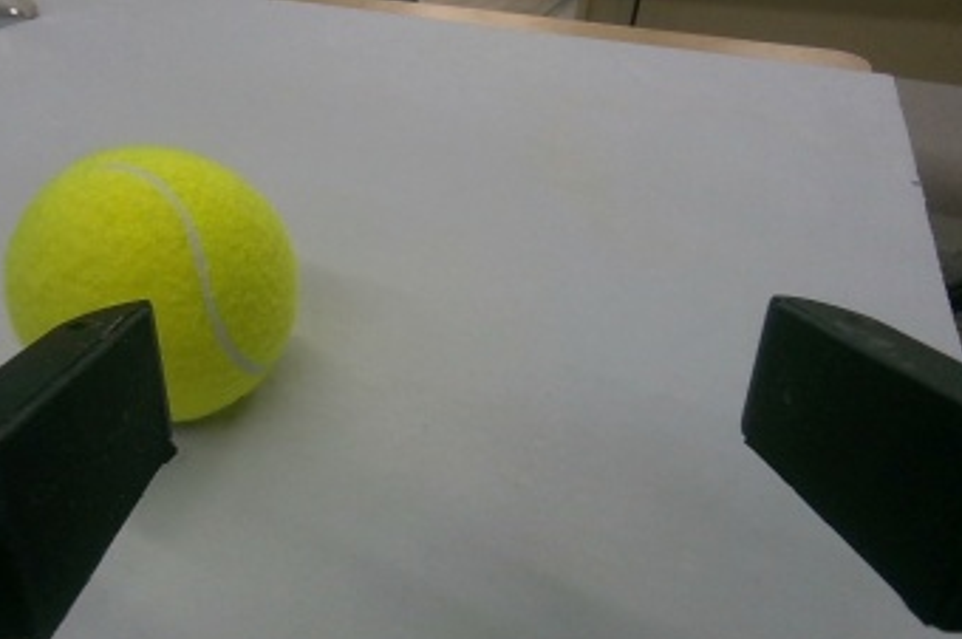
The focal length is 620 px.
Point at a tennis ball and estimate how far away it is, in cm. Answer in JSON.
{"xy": [154, 281], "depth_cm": 12.4}
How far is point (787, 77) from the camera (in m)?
0.309
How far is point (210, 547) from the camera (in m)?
0.136
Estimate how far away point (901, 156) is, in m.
0.245
